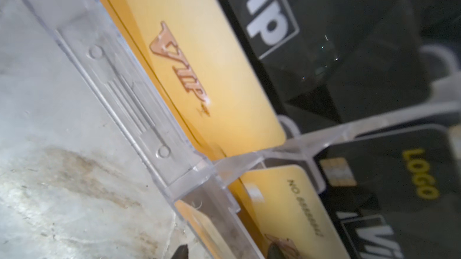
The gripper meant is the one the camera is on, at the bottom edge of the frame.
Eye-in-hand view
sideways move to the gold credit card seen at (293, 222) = 0.03 m to the right
